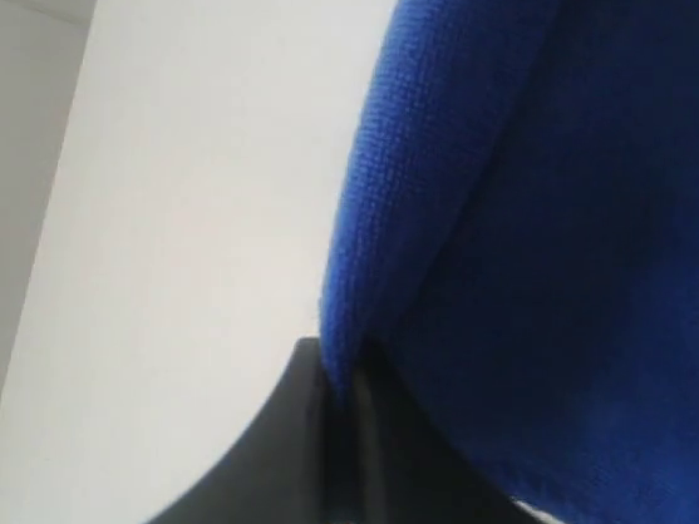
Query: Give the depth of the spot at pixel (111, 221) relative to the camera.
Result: about 35.0 centimetres
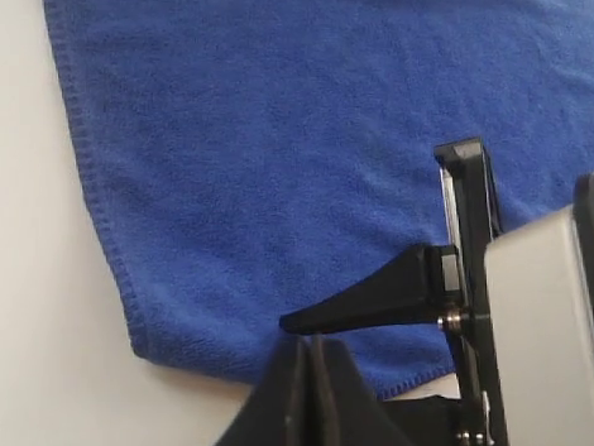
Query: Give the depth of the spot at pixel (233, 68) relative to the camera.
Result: about 29.1 centimetres
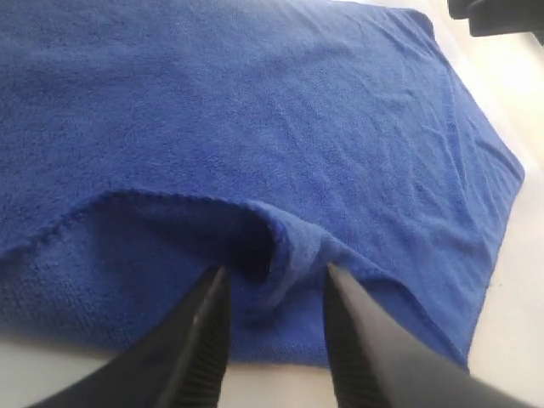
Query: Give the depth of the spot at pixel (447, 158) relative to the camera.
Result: about 39.4 centimetres
